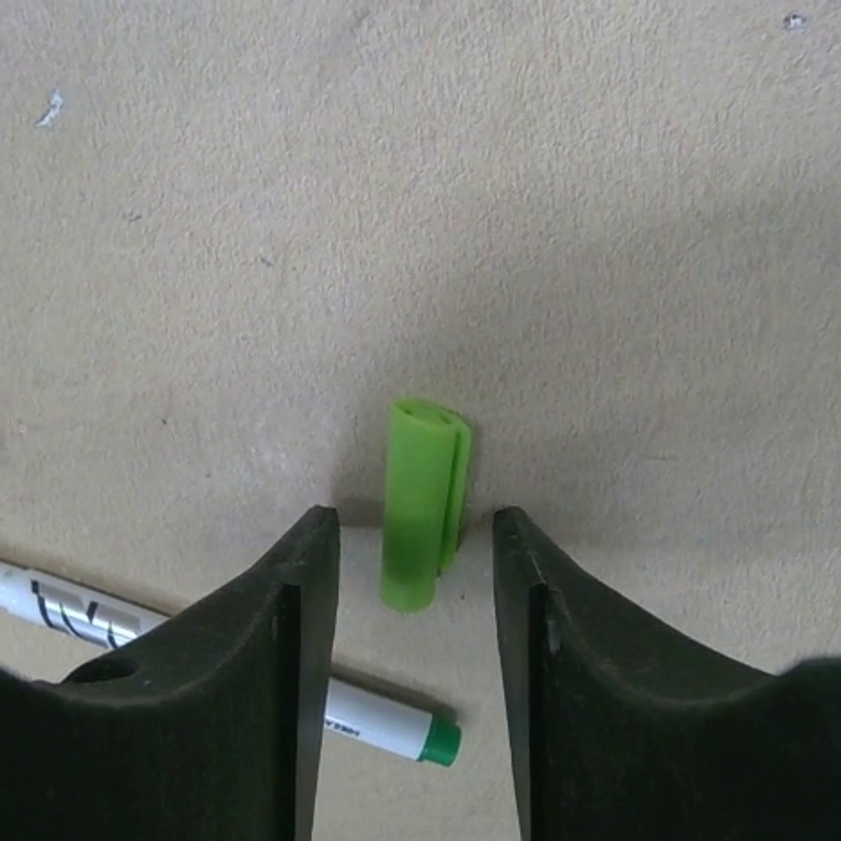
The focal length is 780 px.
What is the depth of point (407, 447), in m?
0.141
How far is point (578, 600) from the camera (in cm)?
9.7
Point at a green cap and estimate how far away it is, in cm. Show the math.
Position in the image: (427, 431)
Endpoints: (386, 503), (461, 510)
Apparent size = √((461 − 386)² + (510 − 503)²) = 75 px
True size ≈ 1.4 cm
Distance = focal length × true size ÷ apparent size = 780 × 1.4 ÷ 75 = 14.6 cm
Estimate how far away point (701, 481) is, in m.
0.143
